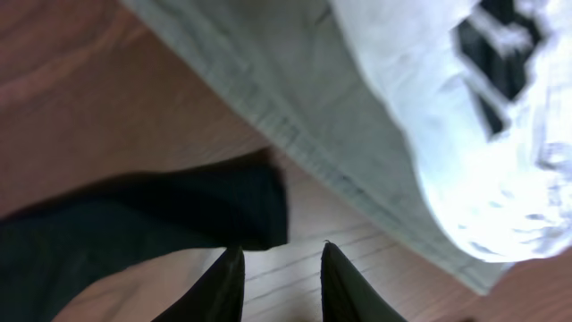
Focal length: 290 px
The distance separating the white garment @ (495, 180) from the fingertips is 9 in.
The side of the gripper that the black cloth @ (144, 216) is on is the left.
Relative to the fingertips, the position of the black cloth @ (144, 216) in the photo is higher.
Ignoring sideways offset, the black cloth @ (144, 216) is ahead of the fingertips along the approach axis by 6 in.
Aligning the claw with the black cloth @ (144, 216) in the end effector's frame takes 5 in to the left and 3 in down.
